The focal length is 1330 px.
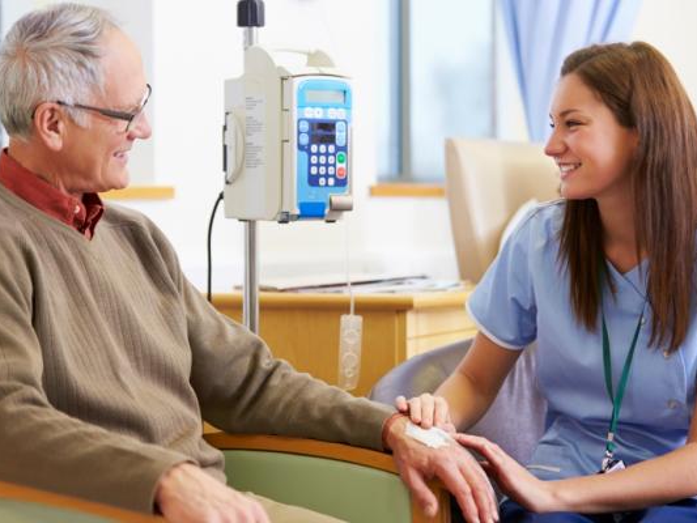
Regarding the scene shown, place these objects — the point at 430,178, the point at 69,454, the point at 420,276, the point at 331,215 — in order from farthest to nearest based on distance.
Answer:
the point at 430,178
the point at 420,276
the point at 331,215
the point at 69,454

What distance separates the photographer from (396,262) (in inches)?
183

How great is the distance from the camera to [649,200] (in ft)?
6.90

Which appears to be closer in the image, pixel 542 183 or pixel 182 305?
pixel 182 305

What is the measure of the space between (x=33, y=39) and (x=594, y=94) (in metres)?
0.89

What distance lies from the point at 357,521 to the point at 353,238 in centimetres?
250

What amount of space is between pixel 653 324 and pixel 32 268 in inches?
38.3

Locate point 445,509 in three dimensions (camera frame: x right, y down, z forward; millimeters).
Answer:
(143, 366, 1961)

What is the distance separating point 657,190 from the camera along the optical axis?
210 cm

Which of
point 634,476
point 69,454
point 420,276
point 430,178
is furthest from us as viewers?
point 430,178

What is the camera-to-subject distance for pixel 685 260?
2.08 m

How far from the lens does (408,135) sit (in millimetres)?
5349

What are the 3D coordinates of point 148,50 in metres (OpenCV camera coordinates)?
(-0.52, -0.55, 3.45)

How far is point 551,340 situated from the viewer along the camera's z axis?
7.32 feet

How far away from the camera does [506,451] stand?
99.9 inches

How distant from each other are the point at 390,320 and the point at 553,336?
3.37 feet

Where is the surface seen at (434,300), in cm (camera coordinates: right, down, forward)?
(21, 9, 324)

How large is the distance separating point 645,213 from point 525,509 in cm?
50

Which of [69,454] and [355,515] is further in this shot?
[355,515]

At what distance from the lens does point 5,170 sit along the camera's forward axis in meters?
1.92

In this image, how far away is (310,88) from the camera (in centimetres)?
257

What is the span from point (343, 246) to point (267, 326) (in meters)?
1.08

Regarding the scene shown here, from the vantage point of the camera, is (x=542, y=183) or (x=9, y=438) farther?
(x=542, y=183)
